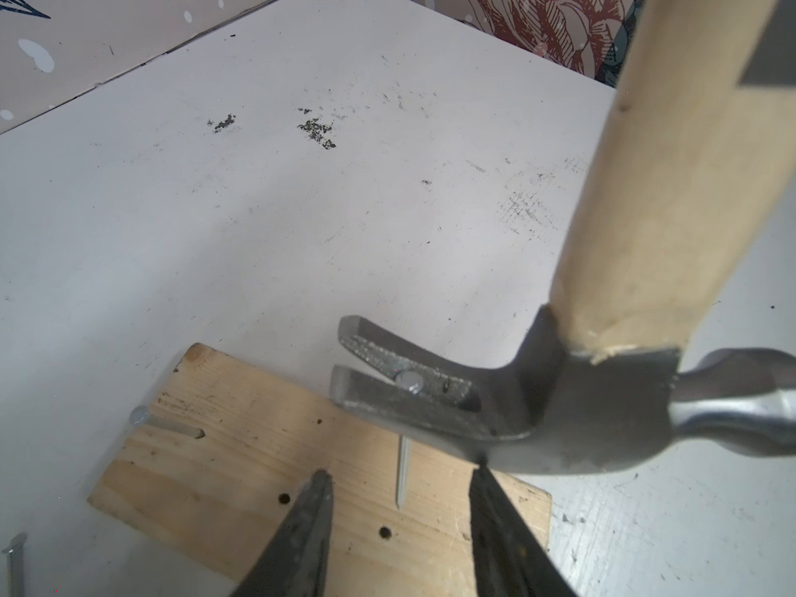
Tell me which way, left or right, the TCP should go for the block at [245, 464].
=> left
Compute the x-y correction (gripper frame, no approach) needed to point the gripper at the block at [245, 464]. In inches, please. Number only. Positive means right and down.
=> [-2.9, 2.1]
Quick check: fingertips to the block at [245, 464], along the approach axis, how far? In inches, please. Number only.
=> 1.8
